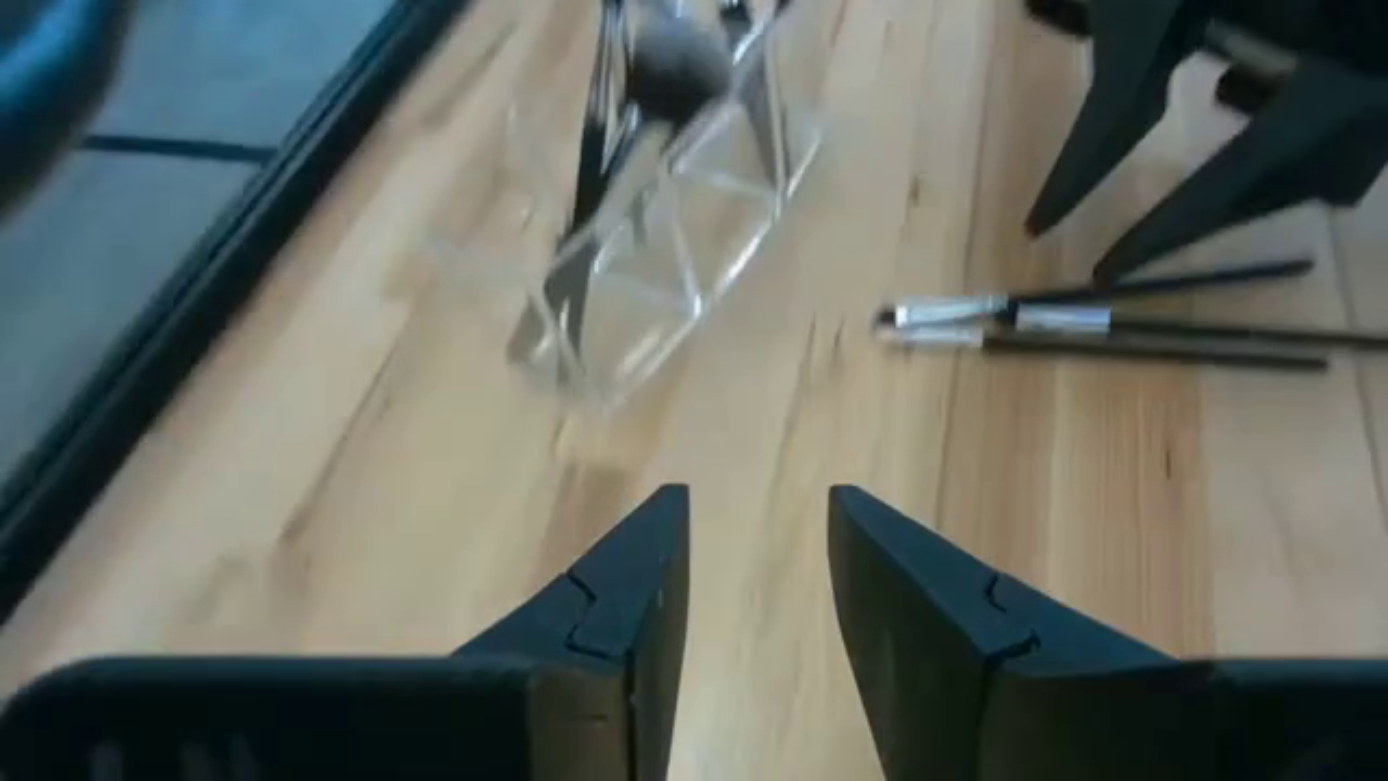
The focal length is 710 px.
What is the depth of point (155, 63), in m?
2.339
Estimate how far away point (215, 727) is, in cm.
3.6
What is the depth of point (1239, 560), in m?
0.201
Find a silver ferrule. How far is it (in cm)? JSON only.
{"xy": [1037, 317], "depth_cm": 25.3}
